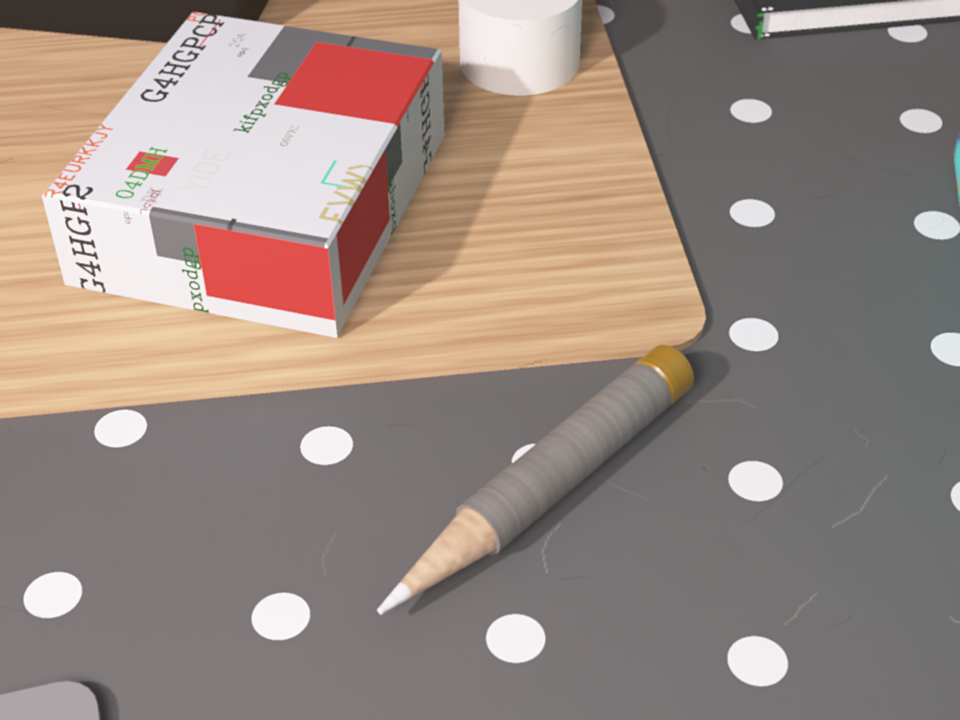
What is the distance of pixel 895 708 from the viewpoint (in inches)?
11.27

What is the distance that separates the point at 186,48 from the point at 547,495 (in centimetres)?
16.5

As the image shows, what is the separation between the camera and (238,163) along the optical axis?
36.2cm

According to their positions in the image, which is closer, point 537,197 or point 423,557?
point 423,557

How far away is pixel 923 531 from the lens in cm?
31.7

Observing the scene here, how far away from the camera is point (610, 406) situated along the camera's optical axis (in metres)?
0.33

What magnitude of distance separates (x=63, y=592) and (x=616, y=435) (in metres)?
0.12

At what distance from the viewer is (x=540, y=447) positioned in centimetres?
32.0

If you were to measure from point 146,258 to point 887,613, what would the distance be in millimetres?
184

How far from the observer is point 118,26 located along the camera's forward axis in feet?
1.49

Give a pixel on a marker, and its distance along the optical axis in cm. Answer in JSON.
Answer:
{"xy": [550, 469], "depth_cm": 31.6}

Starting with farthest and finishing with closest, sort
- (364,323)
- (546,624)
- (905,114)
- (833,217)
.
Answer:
(905,114), (833,217), (364,323), (546,624)

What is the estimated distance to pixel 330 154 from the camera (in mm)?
364

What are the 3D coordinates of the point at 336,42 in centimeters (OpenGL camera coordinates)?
(-3.8, 8.3, -40.0)

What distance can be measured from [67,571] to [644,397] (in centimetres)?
12.7

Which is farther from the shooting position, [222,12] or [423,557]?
[222,12]

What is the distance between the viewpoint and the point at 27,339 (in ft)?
1.18

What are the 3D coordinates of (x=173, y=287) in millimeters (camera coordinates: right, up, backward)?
(-73, 17, -363)
